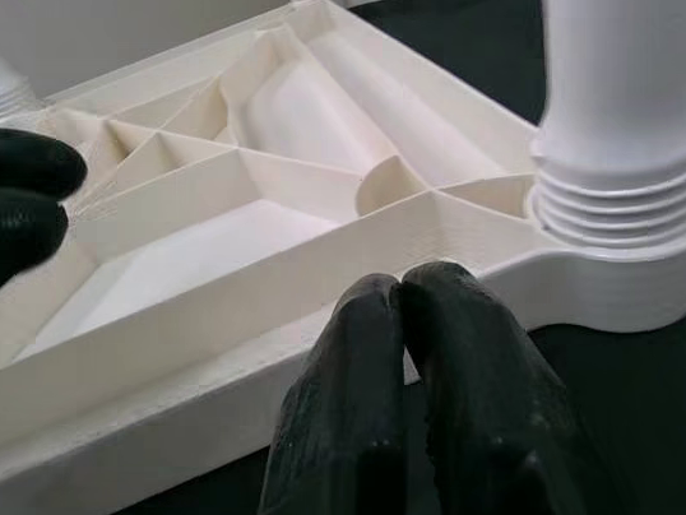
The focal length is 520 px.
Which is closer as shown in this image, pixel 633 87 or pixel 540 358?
pixel 540 358

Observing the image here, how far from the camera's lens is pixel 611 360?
0.494 ft

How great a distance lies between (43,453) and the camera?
0.16 metres

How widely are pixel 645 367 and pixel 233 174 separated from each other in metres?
0.20

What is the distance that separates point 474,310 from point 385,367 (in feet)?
0.06

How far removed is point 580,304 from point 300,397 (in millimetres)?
118

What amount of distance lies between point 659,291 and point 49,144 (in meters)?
0.19

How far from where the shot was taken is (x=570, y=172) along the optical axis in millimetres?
141

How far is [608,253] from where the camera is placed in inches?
5.62

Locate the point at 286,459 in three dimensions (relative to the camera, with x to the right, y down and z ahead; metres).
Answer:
(-0.007, 0.024, 0.063)

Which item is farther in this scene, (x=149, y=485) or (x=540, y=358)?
(x=149, y=485)

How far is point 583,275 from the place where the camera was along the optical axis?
0.15 metres

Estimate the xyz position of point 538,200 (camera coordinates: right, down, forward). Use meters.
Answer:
(0.061, -0.018, 0.157)

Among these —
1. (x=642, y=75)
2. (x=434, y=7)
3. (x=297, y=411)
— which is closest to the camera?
(x=297, y=411)

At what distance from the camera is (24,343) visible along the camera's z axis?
0.21 meters

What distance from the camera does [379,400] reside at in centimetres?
6.1

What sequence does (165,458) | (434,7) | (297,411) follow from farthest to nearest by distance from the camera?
1. (434,7)
2. (165,458)
3. (297,411)

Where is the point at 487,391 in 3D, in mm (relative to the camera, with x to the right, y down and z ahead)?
(17, 16, 62)

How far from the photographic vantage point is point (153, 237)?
0.26 metres

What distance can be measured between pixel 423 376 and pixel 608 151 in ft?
0.30

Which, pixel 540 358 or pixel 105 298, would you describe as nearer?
pixel 540 358

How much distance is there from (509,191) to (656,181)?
0.05 meters

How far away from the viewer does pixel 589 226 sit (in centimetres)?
14.3
